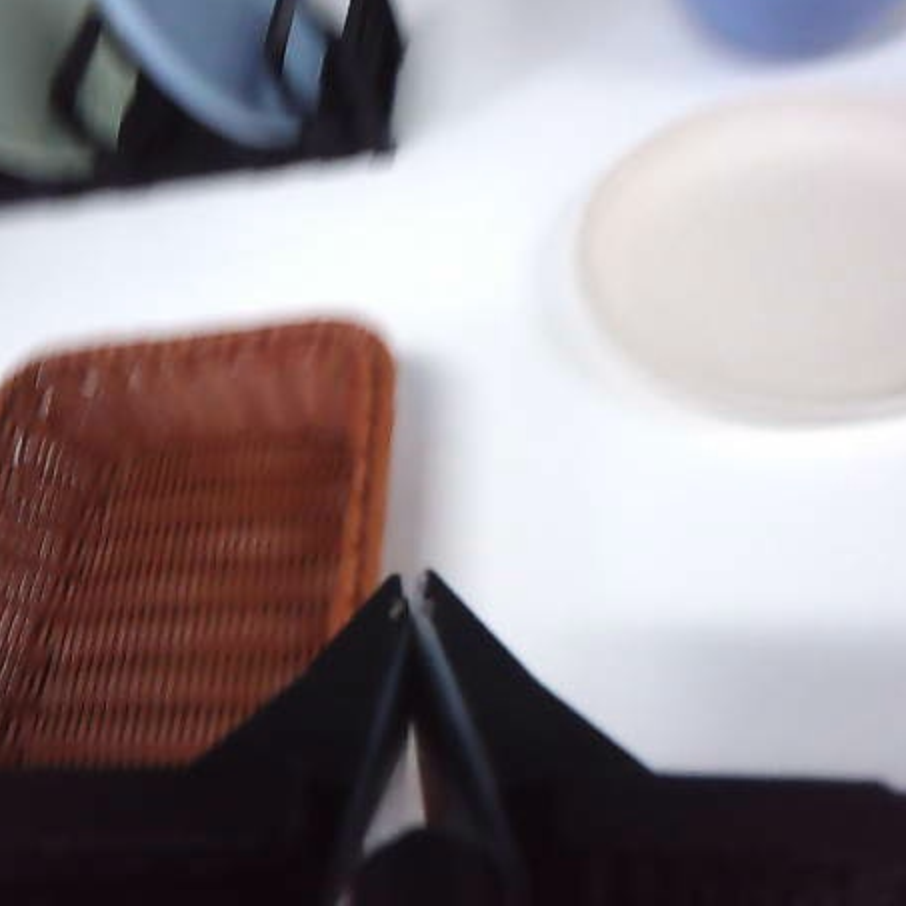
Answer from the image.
### If the photo were rotated 360 degrees, which side would the white plate @ (795,257) end up on, right or left?
right

### If this image were projected onto a see-through screen, is the reddish-brown basket @ (155,545) on the right or left for viewers behind the screen?
right

### Suppose you trimmed away the right half of the picture. Would most of the reddish-brown basket @ (155,545) remain?
yes

